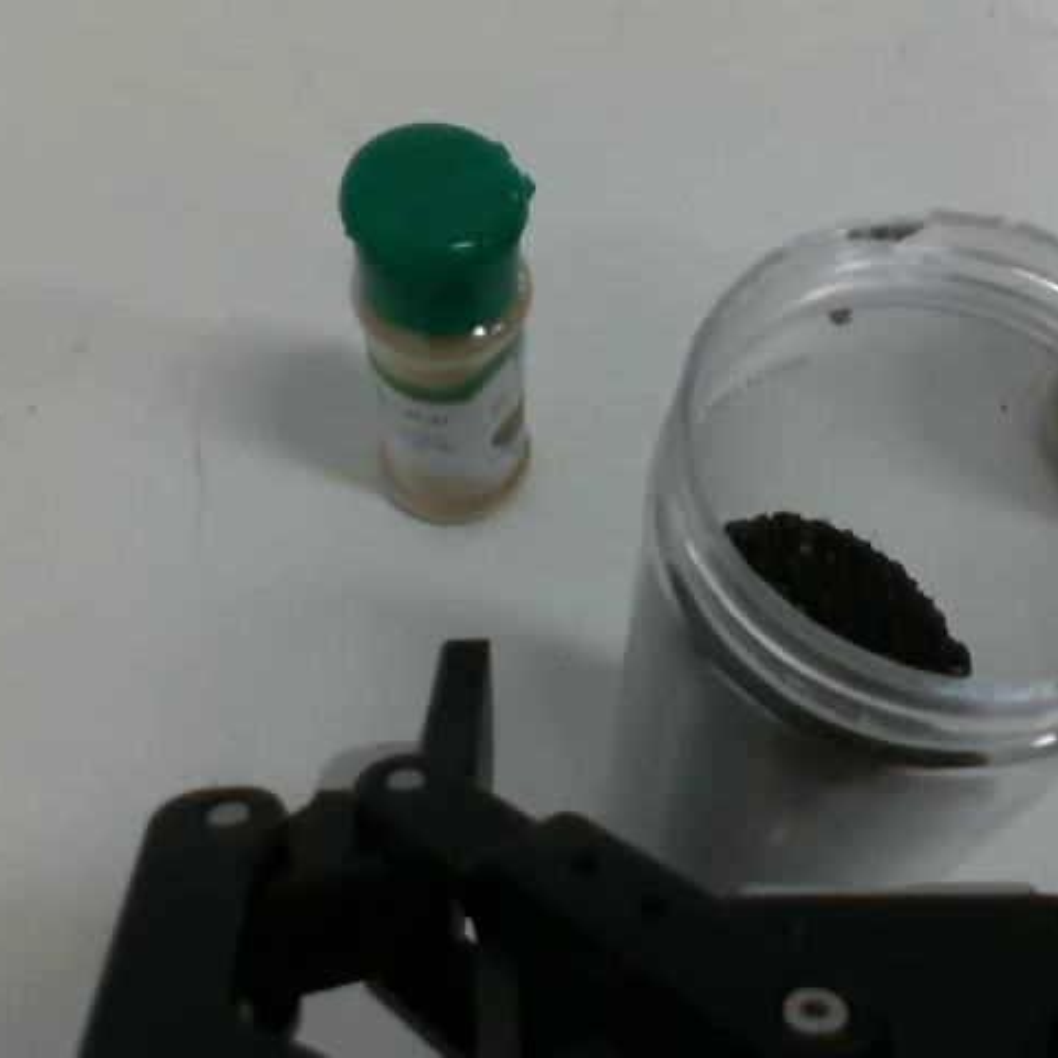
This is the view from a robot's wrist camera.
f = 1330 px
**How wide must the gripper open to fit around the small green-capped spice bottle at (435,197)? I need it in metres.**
0.033 metres, roughly.

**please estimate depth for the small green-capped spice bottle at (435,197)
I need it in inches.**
That's 10.1 inches.

